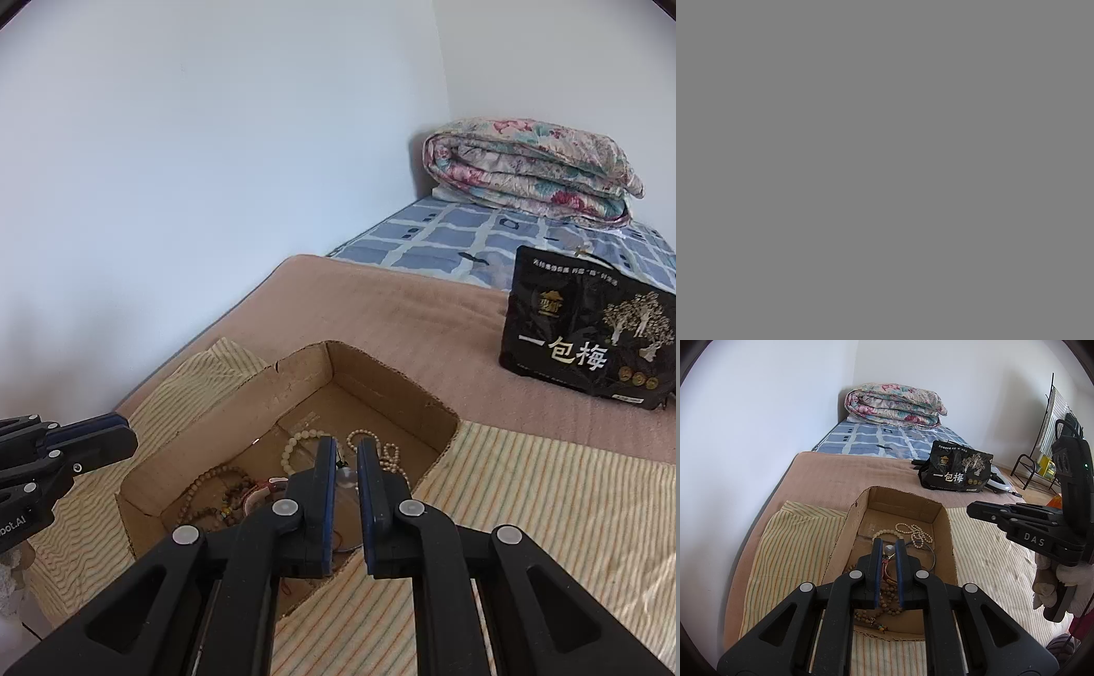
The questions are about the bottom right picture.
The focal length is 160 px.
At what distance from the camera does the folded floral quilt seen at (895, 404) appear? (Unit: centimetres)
96.1 cm.

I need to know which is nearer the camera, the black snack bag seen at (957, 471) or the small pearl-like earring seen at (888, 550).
The small pearl-like earring.

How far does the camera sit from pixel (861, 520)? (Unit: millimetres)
323 mm.

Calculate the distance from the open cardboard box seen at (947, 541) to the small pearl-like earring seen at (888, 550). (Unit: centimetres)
10.4 cm.

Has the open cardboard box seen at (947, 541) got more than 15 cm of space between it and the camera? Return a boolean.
True

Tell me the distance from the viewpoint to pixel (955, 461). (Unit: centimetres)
42.9 cm.

